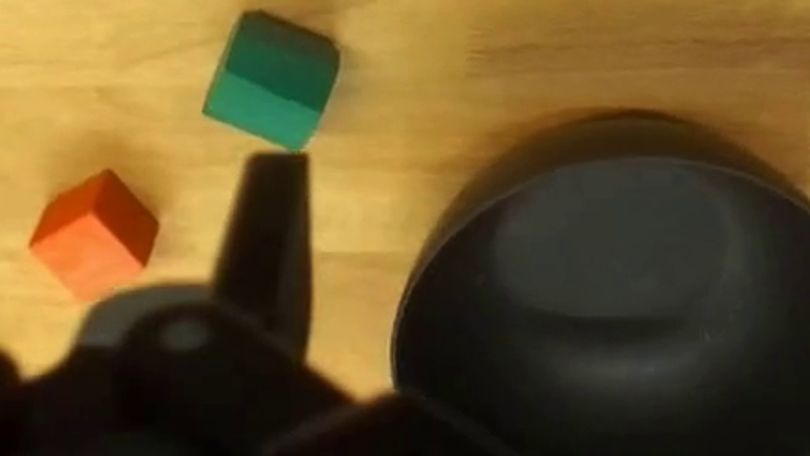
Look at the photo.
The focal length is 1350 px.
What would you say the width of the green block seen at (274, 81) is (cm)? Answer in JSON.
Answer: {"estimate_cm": 3.9}
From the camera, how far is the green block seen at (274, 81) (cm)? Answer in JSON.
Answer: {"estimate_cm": 46.3}
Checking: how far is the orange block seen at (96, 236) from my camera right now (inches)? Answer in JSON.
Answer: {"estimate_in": 19.8}
